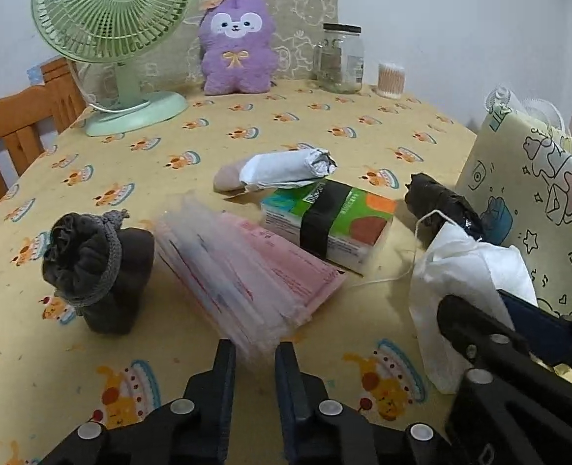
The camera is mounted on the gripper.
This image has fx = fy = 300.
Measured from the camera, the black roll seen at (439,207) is 18.0 cm away.
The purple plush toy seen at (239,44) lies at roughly 45.2 cm from the camera.
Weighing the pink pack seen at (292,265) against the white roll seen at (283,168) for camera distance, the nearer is the pink pack.
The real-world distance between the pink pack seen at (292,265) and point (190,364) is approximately 7.2 cm.
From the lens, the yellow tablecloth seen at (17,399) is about 8.9 cm away.
